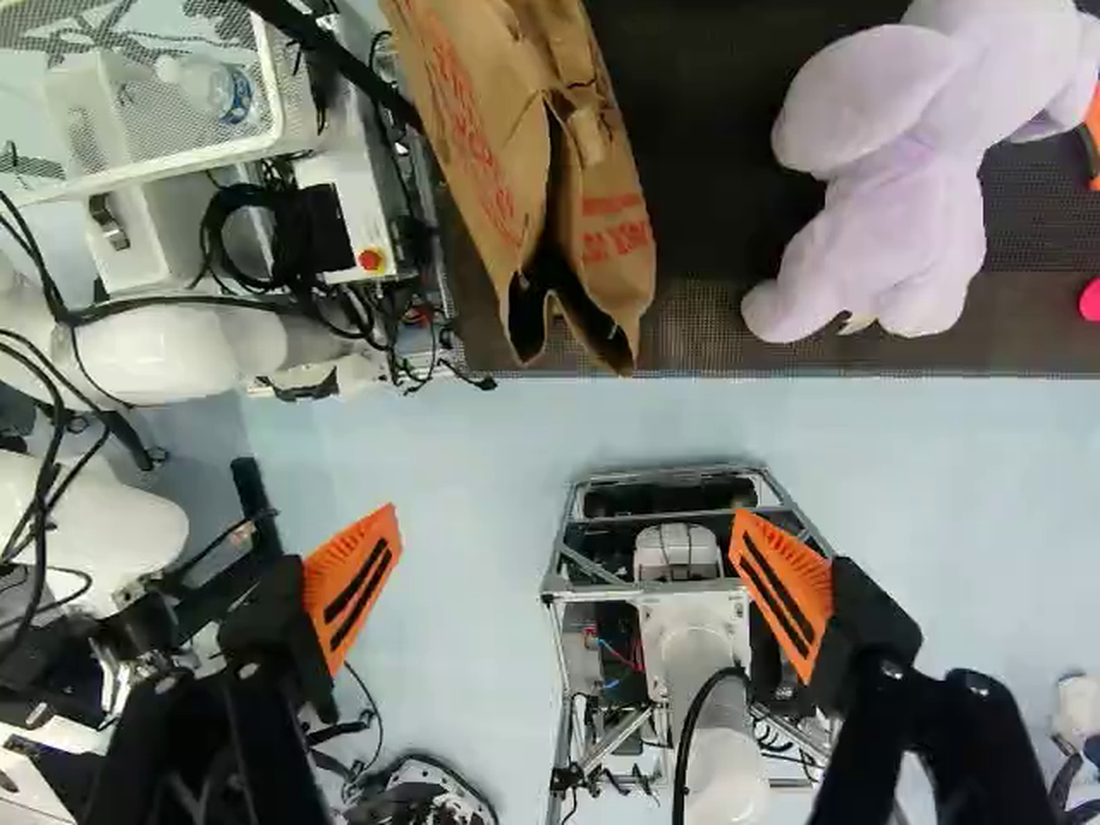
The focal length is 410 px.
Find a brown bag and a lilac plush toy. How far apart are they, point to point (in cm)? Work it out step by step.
Brown bag: at (506, 76), depth ≈ 18.1 cm
Lilac plush toy: at (891, 116), depth ≈ 28.1 cm
Difference across the image ≈ 26.7 cm
Depth difference = 28.1 - 18.1 = 10.0 cm
Total distance = √(difference across the image² + depth difference²) = √(26.7² + 10.0²) = 28.5 cm
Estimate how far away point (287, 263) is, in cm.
70.0
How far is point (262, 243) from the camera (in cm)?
72.3
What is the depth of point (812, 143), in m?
0.34
